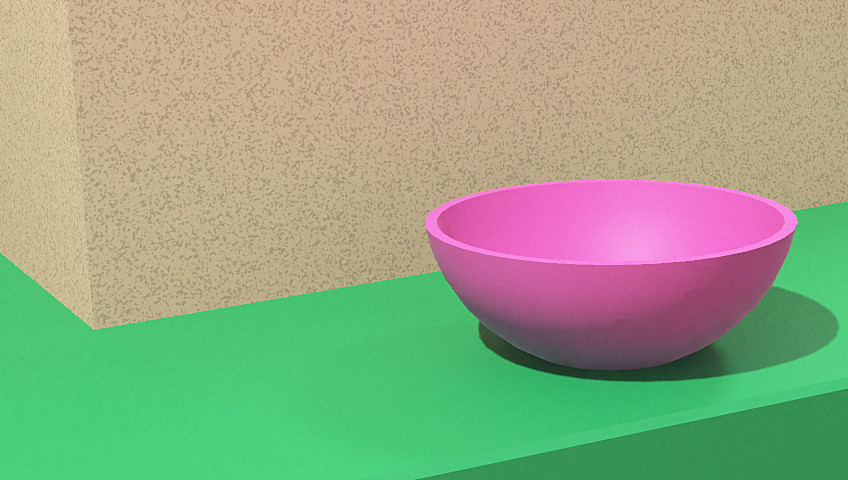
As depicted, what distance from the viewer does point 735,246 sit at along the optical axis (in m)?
0.420

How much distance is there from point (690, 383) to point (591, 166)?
5.43 inches

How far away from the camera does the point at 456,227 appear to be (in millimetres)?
419

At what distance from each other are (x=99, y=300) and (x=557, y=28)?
16.1cm

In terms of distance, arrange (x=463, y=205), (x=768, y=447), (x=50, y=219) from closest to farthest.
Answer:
1. (x=768, y=447)
2. (x=463, y=205)
3. (x=50, y=219)

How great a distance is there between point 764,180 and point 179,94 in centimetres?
21.0

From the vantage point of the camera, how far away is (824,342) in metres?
0.405

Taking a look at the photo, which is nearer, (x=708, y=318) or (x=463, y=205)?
(x=708, y=318)

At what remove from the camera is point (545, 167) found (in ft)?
1.624

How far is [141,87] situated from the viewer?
428 mm

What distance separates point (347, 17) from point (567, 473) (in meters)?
0.164

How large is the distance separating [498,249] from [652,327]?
7.3cm

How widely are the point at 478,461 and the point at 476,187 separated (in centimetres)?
16.0

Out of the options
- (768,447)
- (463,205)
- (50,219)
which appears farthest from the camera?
(50,219)

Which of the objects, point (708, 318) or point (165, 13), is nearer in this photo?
point (708, 318)

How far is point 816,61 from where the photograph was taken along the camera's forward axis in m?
0.539

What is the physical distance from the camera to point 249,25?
439 millimetres

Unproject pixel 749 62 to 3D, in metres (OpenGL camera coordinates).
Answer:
(0.107, 0.058, -0.525)

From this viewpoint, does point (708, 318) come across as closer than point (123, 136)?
Yes

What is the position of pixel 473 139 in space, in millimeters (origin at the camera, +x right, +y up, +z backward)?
(15, 30, -481)

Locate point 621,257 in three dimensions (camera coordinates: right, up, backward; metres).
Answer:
(0.054, -0.005, -0.438)

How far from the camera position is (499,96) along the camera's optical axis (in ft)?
1.581

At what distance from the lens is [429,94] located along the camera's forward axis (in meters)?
0.470
